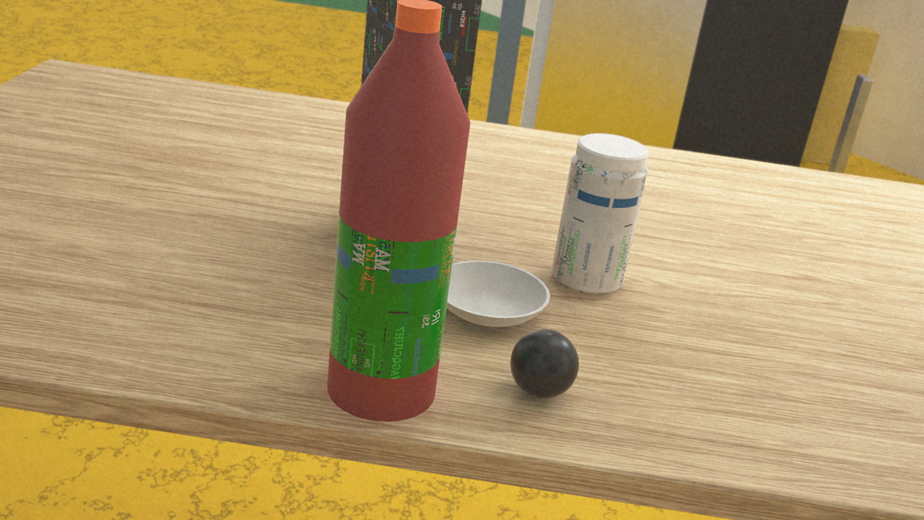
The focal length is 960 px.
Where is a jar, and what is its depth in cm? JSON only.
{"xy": [600, 213], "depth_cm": 92.4}
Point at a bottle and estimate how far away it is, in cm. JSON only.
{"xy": [397, 224], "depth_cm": 66.4}
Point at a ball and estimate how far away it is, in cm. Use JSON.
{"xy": [544, 363], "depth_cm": 76.1}
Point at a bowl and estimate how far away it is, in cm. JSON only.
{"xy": [495, 293], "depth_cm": 93.8}
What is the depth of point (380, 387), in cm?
72.5
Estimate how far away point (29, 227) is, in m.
0.954
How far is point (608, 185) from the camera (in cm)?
91.0
